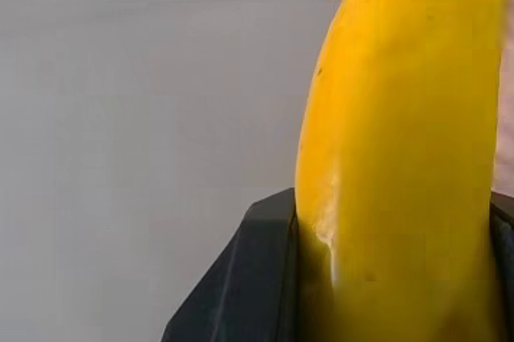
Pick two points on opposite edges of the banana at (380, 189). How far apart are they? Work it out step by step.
Actual size ≈ 2.7 cm
Opposite edges: (296, 194), (489, 184)
Apparent size = √((489 − 296)² + (194 − 184)²) = 193 px
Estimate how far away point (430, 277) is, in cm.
6.9
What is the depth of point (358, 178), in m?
0.074
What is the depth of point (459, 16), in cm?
8.8
